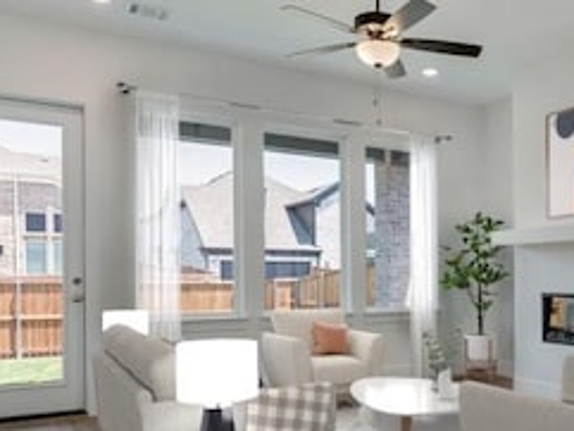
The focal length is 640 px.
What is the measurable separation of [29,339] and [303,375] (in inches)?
88.0

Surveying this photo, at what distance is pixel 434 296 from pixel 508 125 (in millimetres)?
2160

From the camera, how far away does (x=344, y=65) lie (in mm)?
6234

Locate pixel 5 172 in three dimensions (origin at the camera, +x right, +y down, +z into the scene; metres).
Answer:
(-2.04, -0.29, 5.68)

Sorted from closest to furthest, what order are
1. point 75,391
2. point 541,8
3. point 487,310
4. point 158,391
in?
point 158,391 < point 541,8 < point 75,391 < point 487,310

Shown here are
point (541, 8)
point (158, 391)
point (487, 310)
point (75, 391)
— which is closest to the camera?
point (158, 391)

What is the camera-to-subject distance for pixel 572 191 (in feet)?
17.0

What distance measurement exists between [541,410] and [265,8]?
145 inches

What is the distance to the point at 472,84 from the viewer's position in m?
6.56

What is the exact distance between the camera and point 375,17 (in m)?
3.85

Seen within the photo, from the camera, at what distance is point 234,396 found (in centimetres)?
251

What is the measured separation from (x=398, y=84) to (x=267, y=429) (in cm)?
474

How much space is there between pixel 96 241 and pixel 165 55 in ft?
5.61

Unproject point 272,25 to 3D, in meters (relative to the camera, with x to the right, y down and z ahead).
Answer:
(-0.04, -1.48, 5.40)

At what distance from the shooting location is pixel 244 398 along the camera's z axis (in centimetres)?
252

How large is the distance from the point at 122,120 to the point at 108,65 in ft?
1.47

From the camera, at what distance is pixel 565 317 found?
528cm

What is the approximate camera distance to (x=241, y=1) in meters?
5.00

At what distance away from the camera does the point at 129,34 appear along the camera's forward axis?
597cm

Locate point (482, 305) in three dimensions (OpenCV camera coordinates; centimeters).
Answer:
(213, 98, 663)

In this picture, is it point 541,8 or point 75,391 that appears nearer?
point 541,8

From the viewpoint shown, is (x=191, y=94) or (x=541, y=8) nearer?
(x=541, y=8)
